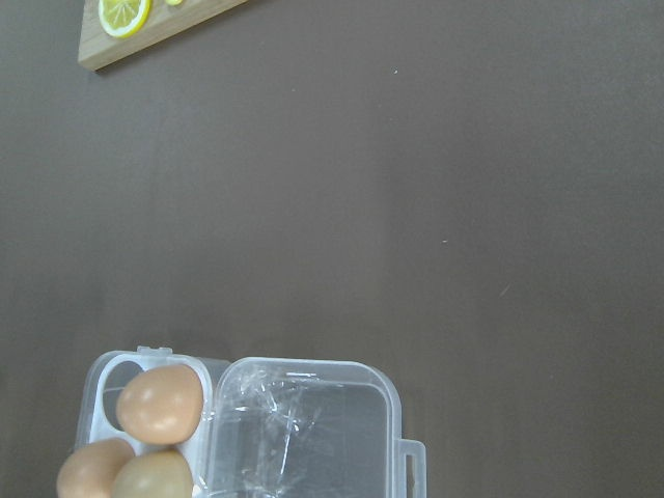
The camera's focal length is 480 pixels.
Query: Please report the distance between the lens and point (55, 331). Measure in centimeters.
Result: 39.2 cm
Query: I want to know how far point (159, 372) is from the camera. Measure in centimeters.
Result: 26.4 cm
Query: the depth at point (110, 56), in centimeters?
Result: 42.8 cm
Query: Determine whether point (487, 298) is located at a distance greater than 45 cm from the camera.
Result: no
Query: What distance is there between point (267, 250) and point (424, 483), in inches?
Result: 6.4 in
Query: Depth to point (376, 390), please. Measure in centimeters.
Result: 25.0 cm
